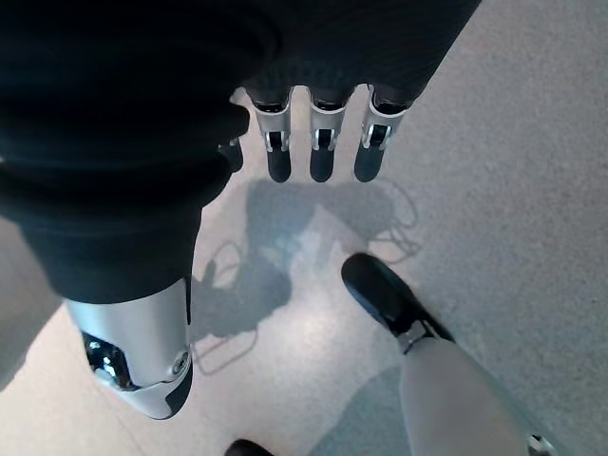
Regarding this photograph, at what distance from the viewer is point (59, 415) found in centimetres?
59.9

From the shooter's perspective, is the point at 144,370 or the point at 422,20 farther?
the point at 144,370

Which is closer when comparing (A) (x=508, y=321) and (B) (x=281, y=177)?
(B) (x=281, y=177)

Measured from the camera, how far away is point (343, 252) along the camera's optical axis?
503 millimetres

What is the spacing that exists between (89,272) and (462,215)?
50.5 centimetres

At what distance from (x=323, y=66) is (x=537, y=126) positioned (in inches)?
20.75

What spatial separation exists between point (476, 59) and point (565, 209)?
26.3cm

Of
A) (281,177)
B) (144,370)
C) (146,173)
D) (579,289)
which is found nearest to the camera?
(146,173)

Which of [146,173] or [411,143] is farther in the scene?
[411,143]

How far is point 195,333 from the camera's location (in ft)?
1.798

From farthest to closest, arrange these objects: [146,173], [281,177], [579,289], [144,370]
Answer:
[579,289], [281,177], [144,370], [146,173]

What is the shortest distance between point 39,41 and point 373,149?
14.3 cm

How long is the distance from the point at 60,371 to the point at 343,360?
0.556m

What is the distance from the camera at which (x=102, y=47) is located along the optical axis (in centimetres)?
4.6

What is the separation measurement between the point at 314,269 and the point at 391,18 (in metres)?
0.455

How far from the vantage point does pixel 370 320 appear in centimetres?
48.7

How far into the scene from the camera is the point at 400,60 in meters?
0.079

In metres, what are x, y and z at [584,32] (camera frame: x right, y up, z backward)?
(0.441, 0.314, -0.440)

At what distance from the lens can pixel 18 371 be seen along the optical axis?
622 mm

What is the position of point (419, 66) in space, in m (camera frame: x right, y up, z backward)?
(0.035, 0.048, -0.083)

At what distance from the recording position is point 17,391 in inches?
24.44

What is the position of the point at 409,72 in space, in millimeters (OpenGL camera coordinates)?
(34, 48, -85)

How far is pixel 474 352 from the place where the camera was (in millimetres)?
453
